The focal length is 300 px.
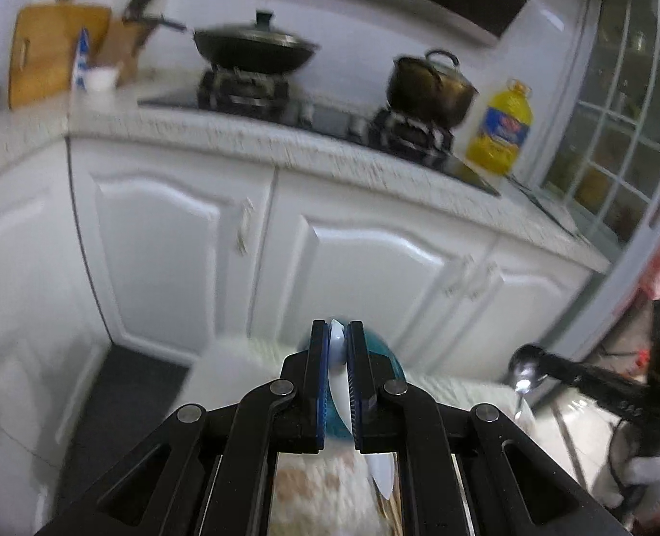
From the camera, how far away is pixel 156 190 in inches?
18.10

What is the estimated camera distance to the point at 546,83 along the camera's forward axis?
2.498 feet

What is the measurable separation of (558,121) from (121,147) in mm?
1385

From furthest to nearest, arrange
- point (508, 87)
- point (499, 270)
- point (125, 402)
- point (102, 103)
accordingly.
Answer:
1. point (508, 87)
2. point (125, 402)
3. point (499, 270)
4. point (102, 103)

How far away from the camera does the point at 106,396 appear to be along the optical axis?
62.5 centimetres

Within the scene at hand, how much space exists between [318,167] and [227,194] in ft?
0.540

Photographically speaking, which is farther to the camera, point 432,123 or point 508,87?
point 508,87

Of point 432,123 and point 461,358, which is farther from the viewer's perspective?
point 461,358

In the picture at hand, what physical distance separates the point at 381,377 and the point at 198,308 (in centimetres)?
64.4

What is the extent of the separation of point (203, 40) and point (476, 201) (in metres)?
0.663

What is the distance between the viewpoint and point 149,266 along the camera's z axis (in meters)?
0.566

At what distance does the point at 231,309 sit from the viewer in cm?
64.3

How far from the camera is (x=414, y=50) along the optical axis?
76.0 centimetres

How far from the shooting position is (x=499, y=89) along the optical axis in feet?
2.671

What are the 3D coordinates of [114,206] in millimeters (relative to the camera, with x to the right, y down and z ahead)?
(-434, -121, 472)

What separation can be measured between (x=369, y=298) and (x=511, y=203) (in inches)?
15.06

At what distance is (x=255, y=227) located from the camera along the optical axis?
1.694ft

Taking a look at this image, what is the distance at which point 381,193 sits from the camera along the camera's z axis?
47.9cm

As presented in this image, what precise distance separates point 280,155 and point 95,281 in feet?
1.954

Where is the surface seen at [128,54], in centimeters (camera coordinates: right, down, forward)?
(-57.4, -59.4, 52.5)

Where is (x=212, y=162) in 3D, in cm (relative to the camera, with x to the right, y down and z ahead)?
(-19.3, -17.1, 43.6)

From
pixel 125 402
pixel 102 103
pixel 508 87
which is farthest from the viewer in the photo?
pixel 508 87

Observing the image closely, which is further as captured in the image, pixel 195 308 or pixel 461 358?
pixel 461 358
